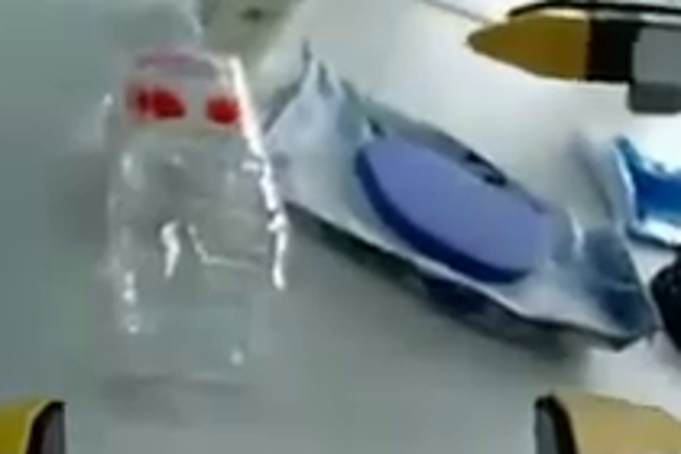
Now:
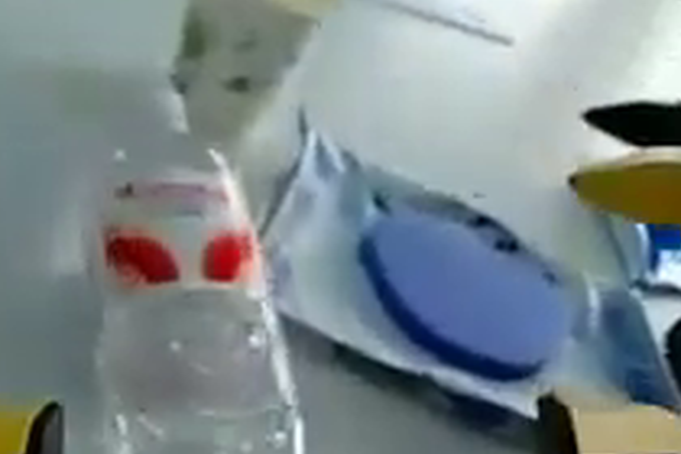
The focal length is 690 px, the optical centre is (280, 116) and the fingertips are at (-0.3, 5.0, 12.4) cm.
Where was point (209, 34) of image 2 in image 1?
out of view
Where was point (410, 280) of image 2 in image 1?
[399, 187]
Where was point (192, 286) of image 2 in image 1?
[197, 125]
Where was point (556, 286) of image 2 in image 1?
[540, 215]
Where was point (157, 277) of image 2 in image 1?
[165, 114]
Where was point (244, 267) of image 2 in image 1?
[244, 119]
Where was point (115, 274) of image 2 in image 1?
[129, 119]
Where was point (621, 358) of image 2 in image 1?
[601, 279]
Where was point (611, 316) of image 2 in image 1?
[594, 247]
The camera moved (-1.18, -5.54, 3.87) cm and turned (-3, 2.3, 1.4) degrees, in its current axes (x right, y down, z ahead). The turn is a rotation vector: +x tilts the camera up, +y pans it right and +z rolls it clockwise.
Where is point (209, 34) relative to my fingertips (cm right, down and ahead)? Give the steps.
In image 1: out of view, so can't triangulate
Depth by eye: about 30.4 cm
Right of the camera = (x - centre x) * depth / focal length = (209 - 280) * 30.4 / 690 = -3.1 cm
Down from the camera = (y - centre y) * depth / focal length = (34 - 116) * 30.4 / 690 = -3.6 cm
From the fingertips = (right, down, depth) - fingertips = (-3.1, -3.6, 30.4) - (-0.3, 5.0, 12.4) = (-2.8, -8.6, 18.0) cm
Between the fingers? no
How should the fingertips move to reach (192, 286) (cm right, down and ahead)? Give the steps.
In image 1: (197, 125)
Lens distortion: small
Corrected for the turn = (197, 125) rotated by (3, -2.3, -1.4) degrees = (168, 91)
Disparity in y = 91 - 286 = -195 px
Pixels from centre = 91 - 116 = -25 px
Depth = (focal length * move down - pixels from centre * move ahead) / disparity = (690 * (-5.54) - (-25) * 3.87) / (-195) = (-3822.6 - (-96.75)) / (-195) = -3725.85 / (-195) = 19.1 cm
Right of the camera: about -2.5 cm
Down from the camera: about 4.9 cm
From the fingertips = (right, down, depth) - fingertips = (-2.5, 4.9, 19.1) - (-0.3, 5.0, 12.4) = (-2.2, -0.1, 6.7) cm
Between the fingers? no
